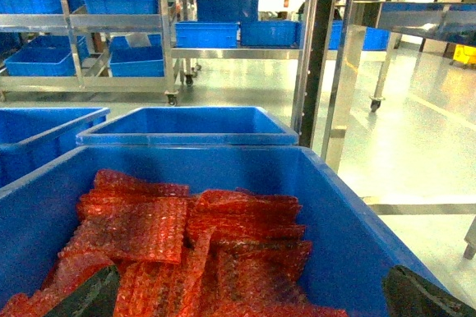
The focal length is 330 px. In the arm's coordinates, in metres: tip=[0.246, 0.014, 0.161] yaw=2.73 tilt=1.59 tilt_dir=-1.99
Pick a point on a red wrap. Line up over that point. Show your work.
Red wrap: at (164, 234)
Going straight down, the gripper lands: below the picture
Gap right in the picture ≈ -0.075 m
Gap up in the picture ≈ 0.236 m
Picture right, in the arm's axes = (cos(yaw), sin(yaw)) = (cos(2.73), sin(2.73)) = (-0.916, 0.400)
Picture up, in the arm's axes = (-sin(yaw), cos(yaw)) = (-0.400, -0.916)
Move = gap right * picture right + gap up * picture up = -0.075 * (-0.916, 0.400) + 0.236 * (-0.400, -0.916) = (-0.026, -0.246) m
New position = tip + move = (0.246, 0.014) + (-0.026, -0.246) = (0.220, -0.232) m
Length of the move = sqrt((-0.026)^2 + (-0.246)^2) = 0.247 m
Lined up before the move (within 0.02 m)? 0.247 >= 0.02, so no
